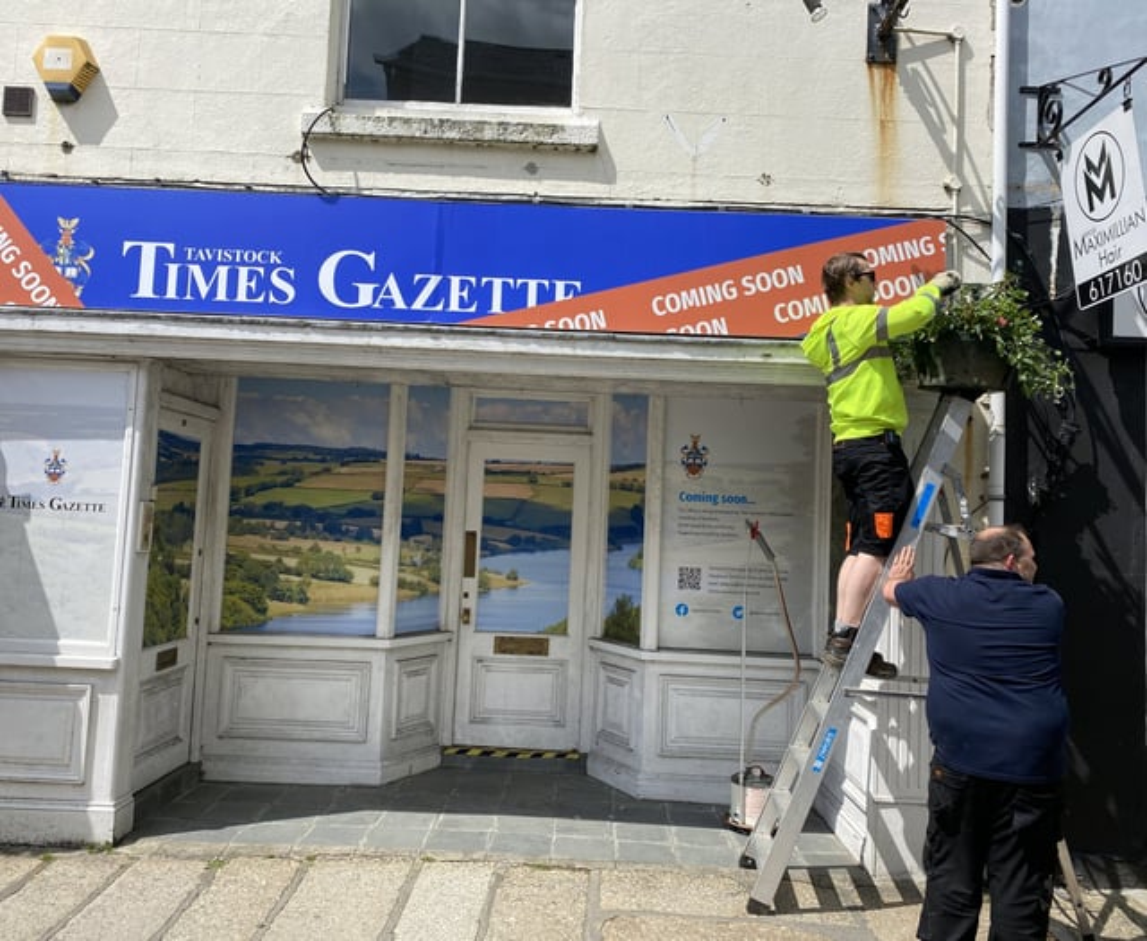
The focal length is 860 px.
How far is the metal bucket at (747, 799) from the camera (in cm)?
505.1
